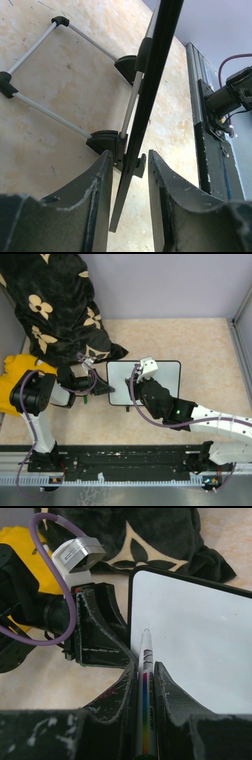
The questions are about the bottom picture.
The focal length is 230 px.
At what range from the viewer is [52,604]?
31.7 centimetres

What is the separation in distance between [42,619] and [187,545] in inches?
11.67

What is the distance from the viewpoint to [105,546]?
426 mm

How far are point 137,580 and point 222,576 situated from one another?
0.25 m

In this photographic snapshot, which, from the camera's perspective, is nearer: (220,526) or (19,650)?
(19,650)

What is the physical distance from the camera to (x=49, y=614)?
12.46 inches

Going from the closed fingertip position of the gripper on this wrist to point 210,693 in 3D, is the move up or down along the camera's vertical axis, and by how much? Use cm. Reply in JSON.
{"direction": "down", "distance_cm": 5.0}

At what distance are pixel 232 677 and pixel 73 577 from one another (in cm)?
22.7

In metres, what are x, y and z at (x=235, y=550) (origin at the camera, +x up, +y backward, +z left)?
(0.180, -0.462, -0.235)

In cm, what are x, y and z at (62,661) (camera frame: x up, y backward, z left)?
(-5.3, -45.5, 12.1)

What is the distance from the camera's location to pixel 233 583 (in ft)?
1.39

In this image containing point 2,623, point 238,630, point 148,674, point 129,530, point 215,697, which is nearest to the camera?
point 148,674

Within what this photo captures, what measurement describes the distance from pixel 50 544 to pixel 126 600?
217mm

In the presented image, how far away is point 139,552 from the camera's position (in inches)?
16.58

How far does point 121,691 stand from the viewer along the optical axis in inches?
3.69

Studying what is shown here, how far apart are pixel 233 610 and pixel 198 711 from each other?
0.16 meters

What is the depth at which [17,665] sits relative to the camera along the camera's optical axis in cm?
34.4

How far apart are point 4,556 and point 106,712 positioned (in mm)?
272

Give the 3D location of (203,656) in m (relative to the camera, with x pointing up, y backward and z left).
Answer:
(-0.025, -0.248, -0.088)

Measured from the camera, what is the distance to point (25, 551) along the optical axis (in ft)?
1.86

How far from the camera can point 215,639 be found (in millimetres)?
231

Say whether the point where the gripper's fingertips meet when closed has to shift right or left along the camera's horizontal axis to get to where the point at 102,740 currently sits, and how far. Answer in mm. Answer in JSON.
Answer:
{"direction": "left", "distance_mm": 19}

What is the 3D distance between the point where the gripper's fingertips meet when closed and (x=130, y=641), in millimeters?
157

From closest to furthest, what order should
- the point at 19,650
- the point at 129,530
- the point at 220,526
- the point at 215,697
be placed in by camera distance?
the point at 215,697, the point at 19,650, the point at 129,530, the point at 220,526

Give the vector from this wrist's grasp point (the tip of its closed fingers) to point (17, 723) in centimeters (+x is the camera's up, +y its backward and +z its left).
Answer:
(0.8, 11.3, 3.0)

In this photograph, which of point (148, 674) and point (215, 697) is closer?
point (148, 674)
